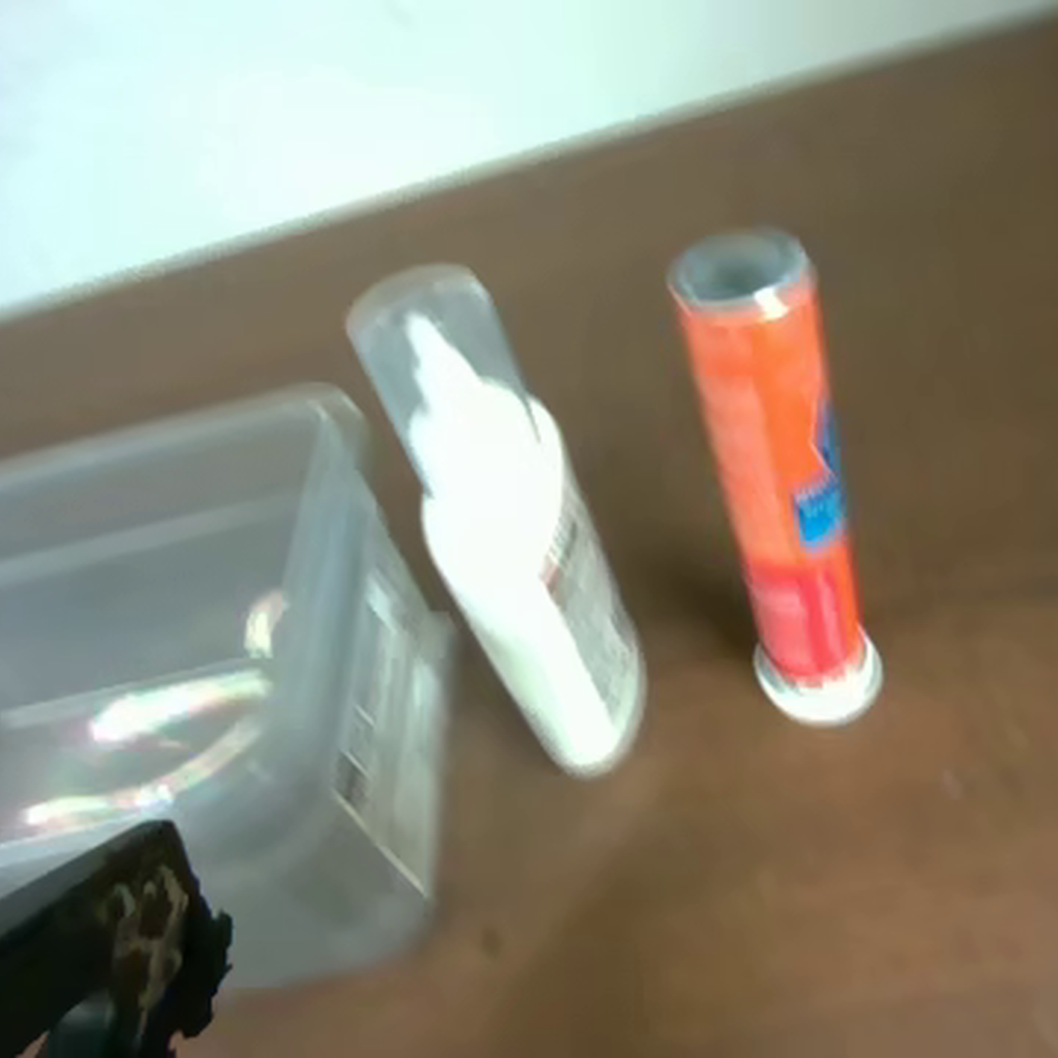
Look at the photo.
the container at 739,274, width
(a) 5.1 centimeters
(b) 0.7 centimeters
(c) 1.4 centimeters
(d) 2.7 centimeters
(d) 2.7 centimeters
In this image, which is closer: the container at 739,274 or the bottle at 518,556?
(a) the bottle
(b) the container
(b) the container
how far away is the bottle at 518,556 from the container at 739,274
(a) 0.9 centimeters
(b) 1.9 centimeters
(c) 8.2 centimeters
(d) 4.0 centimeters
(c) 8.2 centimeters
